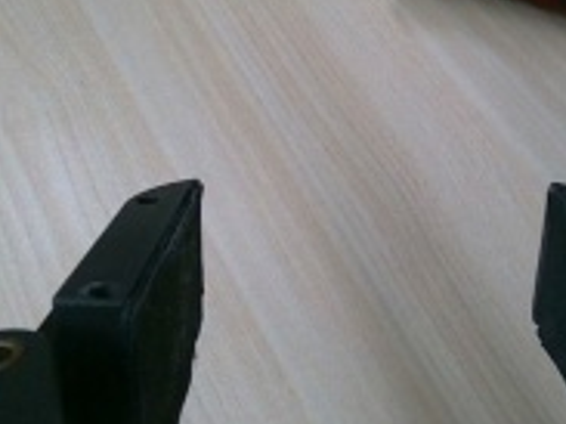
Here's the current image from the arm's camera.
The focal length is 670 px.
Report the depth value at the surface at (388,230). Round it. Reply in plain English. Relative to the camera, the surface at (388,230) sits at a depth of 0.18 m.
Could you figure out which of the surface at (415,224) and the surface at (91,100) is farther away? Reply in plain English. In this photo, of the surface at (415,224) and the surface at (91,100), the more distant one is the surface at (91,100).
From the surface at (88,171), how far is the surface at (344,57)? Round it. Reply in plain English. The 3D distance between the surface at (88,171) and the surface at (344,57) comes to 0.08 m.
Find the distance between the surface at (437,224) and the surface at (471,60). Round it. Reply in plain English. From the surface at (437,224) to the surface at (471,60) it is 0.05 m.
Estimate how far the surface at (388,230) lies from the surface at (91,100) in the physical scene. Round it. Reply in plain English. The estimated distance from the surface at (388,230) to the surface at (91,100) is 0.10 m.
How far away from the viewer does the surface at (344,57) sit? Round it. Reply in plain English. The distance between the lens and the surface at (344,57) is 0.19 m.
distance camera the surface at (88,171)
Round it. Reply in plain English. The estimated depth of the surface at (88,171) from the camera is 0.20 m.
